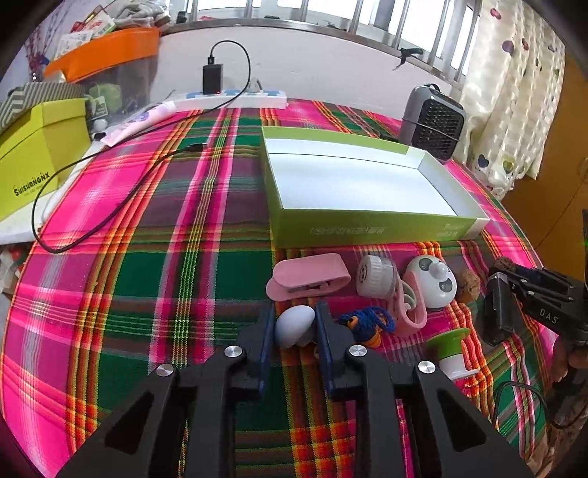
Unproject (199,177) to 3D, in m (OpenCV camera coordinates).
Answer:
(-0.094, -0.072, 0.203)

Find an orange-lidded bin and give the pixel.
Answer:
[107, 51]

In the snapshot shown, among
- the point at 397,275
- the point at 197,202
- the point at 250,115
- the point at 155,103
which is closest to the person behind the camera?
the point at 397,275

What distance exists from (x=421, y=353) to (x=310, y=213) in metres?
0.12

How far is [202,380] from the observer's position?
2.37 inches

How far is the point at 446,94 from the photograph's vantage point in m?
0.49

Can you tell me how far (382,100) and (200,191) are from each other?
0.62 m

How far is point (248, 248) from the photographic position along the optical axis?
0.507 ft

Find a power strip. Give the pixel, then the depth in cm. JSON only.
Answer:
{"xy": [264, 100], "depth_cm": 36.3}

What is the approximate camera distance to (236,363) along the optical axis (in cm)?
7.1

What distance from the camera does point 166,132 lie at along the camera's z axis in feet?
0.88

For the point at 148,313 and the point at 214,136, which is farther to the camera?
the point at 214,136

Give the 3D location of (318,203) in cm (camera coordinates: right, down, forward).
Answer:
(2.2, -4.1, 19.5)

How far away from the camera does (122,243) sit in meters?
0.14

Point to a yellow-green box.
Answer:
(33,157)

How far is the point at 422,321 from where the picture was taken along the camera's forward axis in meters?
0.12

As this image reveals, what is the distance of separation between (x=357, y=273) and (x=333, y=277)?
32mm

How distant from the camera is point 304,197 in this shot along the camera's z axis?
0.646 ft

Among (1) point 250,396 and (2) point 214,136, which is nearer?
(1) point 250,396

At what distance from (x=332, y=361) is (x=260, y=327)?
36 mm

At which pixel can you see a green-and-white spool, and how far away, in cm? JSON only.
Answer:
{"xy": [452, 349], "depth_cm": 9.9}

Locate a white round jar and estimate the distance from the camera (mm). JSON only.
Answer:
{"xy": [373, 276], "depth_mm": 127}

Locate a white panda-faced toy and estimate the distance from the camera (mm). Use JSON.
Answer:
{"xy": [432, 281], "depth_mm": 138}
